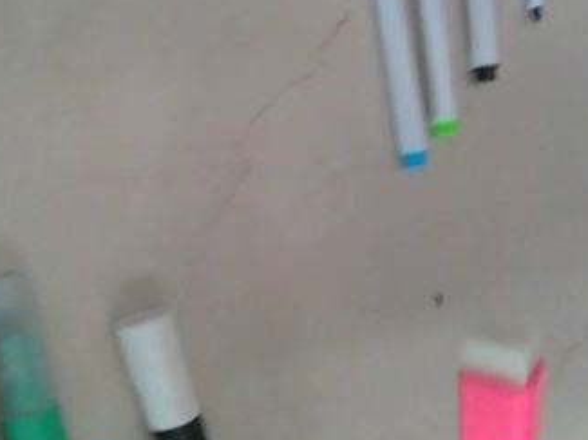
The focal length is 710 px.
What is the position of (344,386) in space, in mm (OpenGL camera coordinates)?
(17, -56, -240)

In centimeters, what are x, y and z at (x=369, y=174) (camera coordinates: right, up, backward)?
(2.6, 1.6, -24.7)

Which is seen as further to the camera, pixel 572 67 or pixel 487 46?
pixel 572 67

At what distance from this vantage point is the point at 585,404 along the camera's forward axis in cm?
30.1

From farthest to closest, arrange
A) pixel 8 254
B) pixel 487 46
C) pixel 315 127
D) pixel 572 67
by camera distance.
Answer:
pixel 572 67
pixel 487 46
pixel 315 127
pixel 8 254

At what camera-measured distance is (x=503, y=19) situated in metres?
0.279

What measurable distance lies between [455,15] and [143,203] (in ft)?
0.462

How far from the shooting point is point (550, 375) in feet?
0.954

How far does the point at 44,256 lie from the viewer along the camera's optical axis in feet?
0.631

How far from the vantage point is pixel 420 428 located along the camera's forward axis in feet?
0.841

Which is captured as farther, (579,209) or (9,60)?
(579,209)

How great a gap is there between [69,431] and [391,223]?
125 mm

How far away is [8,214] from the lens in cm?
18.8

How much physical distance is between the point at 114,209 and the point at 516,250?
0.161 meters

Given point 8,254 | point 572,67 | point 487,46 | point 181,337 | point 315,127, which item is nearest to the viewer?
point 8,254

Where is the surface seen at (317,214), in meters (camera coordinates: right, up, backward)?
(0.008, 0.002, -0.236)

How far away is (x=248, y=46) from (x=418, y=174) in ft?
0.256

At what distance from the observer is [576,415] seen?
0.298m

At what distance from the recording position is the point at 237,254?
22.1 centimetres

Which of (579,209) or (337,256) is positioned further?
(579,209)

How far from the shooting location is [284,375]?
9.00 inches

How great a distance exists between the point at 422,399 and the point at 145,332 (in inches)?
4.44
